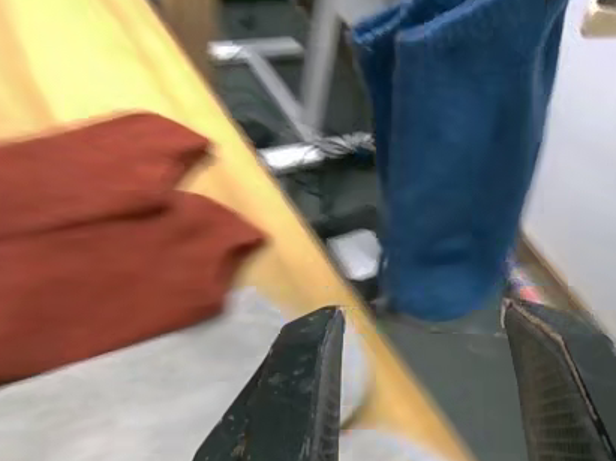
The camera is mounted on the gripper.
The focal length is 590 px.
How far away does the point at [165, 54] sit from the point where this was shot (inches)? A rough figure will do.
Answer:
19
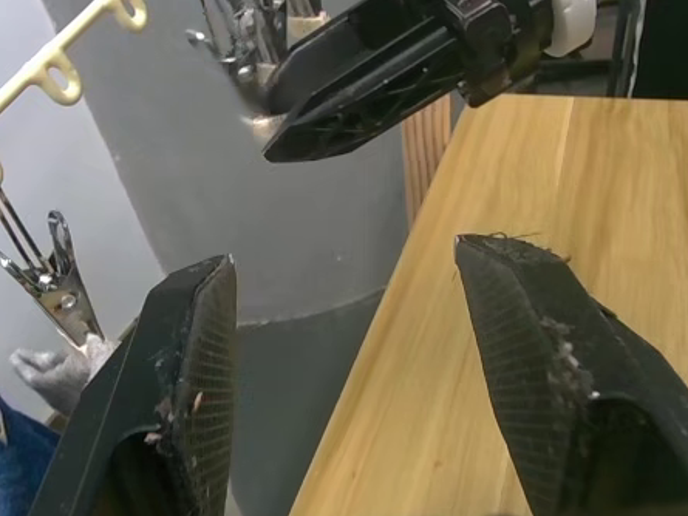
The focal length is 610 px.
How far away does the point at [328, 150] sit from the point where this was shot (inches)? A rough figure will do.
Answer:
8
